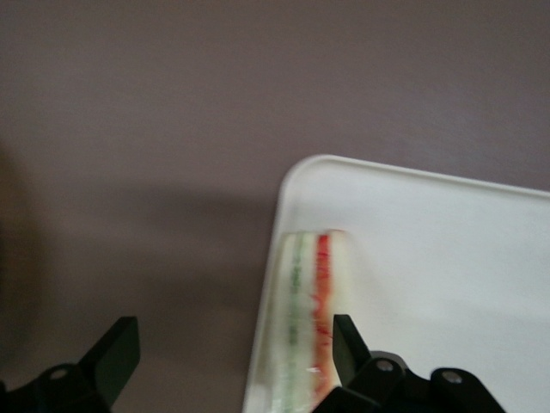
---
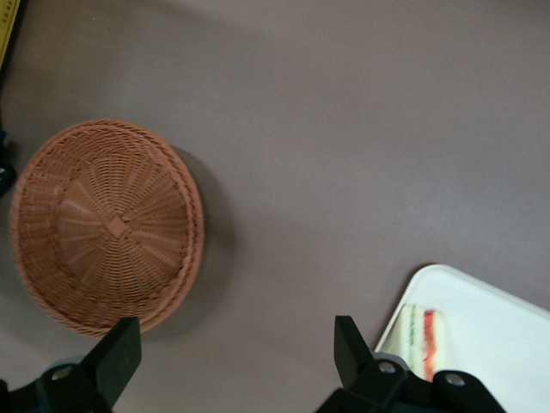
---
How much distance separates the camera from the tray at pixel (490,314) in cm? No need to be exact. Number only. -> 41
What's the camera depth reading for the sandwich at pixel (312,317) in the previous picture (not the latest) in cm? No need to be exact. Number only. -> 23
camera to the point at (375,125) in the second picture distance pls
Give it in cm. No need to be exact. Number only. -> 43
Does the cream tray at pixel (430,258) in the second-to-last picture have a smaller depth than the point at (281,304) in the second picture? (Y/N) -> Y
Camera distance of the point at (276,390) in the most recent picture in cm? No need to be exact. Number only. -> 46
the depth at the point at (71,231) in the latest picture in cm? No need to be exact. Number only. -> 50
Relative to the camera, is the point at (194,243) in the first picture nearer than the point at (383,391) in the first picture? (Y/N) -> N
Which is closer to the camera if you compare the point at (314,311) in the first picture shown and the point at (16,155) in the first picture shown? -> point at (314,311) in the first picture shown
